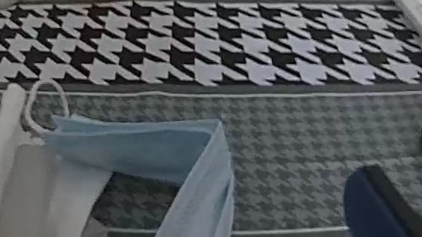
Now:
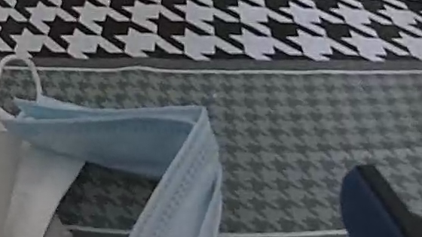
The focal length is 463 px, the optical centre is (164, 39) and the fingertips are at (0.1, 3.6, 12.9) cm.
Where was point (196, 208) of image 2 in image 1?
[212, 208]
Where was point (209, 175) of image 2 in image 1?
[223, 181]
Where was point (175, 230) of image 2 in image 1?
[196, 227]
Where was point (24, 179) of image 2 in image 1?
[61, 187]
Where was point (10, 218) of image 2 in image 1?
[50, 220]
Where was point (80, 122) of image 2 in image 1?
[110, 134]
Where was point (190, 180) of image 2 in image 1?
[207, 184]
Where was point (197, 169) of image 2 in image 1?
[213, 174]
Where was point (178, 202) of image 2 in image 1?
[197, 203]
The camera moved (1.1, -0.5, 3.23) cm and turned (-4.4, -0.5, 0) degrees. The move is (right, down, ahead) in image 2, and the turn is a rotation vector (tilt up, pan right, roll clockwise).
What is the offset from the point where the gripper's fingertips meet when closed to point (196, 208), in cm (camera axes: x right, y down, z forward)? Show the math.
Match in image 1: (212, 208)
Lens distortion: noticeable, but triangulation still works here
With the camera's turn undone = (212, 208) rotated by (4.4, 0.5, 0) degrees = (215, 169)
Parallax in y = 169 - 208 = -39 px
Pixels from centre = 169 - 39 = 130 px
Depth = (focal length × move down - pixels from centre × move ahead) / parallax = (463 × (-0.5) - 130 × 3.23) / (-39) = (-231.5 - 419.9) / (-39) = -651.4 / (-39) = 16.7 cm
Right of the camera ≈ 1.2 cm
Down from the camera ≈ 6.4 cm
From the fingertips = (right, down, depth) - fingertips = (1.2, 6.4, 16.7) - (0.1, 3.6, 12.9) = (1.1, 2.8, 3.8) cm
Between the fingers? no
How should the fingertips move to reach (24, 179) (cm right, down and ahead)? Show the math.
Match in image 1: (61, 187)
Lens distortion: too large to triangulate
Depth ≈ 17.7 cm
Right of the camera ≈ -5.7 cm
Down from the camera ≈ 5.7 cm
From the fingertips = (right, down, depth) - fingertips = (-5.7, 5.7, 17.7) - (0.1, 3.6, 12.9) = (-5.8, 2.1, 4.8) cm
Between the fingers? no
